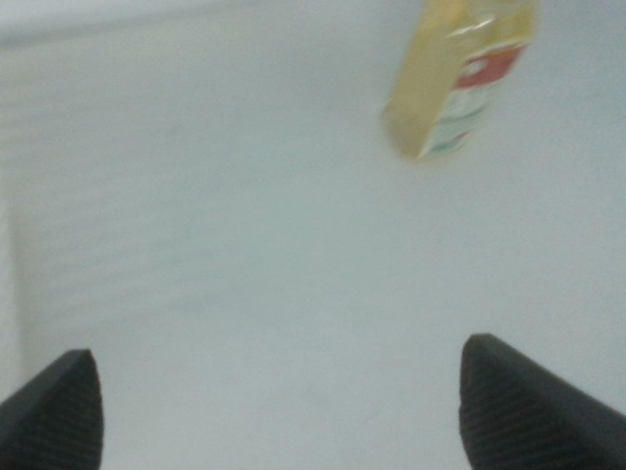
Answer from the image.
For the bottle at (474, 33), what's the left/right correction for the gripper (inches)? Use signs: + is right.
5

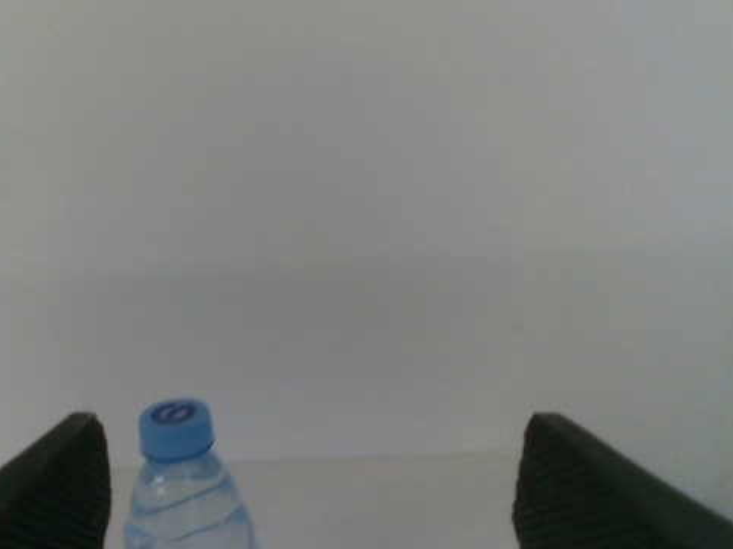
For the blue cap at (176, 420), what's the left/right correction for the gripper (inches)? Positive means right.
-2

